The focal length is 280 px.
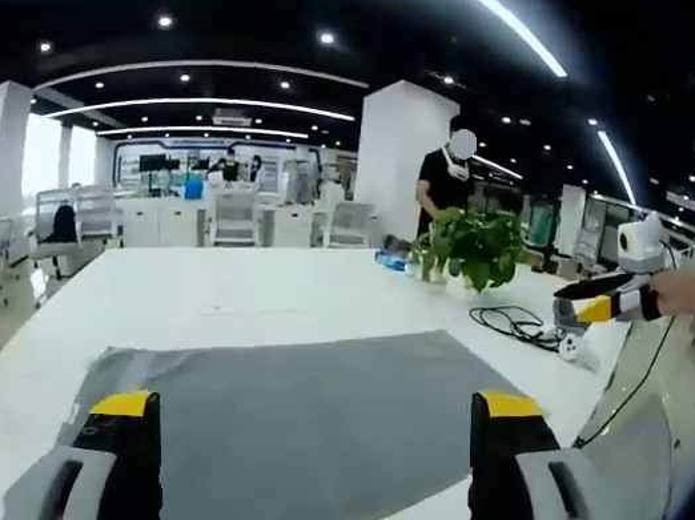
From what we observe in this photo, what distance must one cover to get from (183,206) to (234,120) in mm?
3816

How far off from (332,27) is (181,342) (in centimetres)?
338.8

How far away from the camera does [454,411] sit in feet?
1.200

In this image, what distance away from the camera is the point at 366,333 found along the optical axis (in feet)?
1.909

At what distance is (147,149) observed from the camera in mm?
4783

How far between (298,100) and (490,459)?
18.607ft

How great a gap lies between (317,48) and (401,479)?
12.936 ft

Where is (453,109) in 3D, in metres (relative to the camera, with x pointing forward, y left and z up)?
(3.432, -1.544, 2.150)

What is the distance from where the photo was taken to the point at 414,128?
327.0 cm

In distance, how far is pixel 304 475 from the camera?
0.778 feet

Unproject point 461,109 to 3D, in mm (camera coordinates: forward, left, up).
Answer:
(3786, -1848, 2396)

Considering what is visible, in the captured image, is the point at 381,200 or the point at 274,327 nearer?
the point at 274,327

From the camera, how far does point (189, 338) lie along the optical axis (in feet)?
1.473

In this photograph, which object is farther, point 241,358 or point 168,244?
point 168,244

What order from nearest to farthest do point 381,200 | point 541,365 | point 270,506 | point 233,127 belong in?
point 270,506 → point 541,365 → point 381,200 → point 233,127

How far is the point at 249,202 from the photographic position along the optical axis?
269.0 cm

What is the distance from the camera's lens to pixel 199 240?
2525 millimetres

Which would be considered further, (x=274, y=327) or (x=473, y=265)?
(x=473, y=265)

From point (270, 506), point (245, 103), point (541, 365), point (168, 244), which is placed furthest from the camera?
point (245, 103)

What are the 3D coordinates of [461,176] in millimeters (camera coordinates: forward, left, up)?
(1670, -741, 543)

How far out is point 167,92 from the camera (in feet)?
11.966

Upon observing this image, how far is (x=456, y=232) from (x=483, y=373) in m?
0.468

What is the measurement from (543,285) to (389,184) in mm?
2505
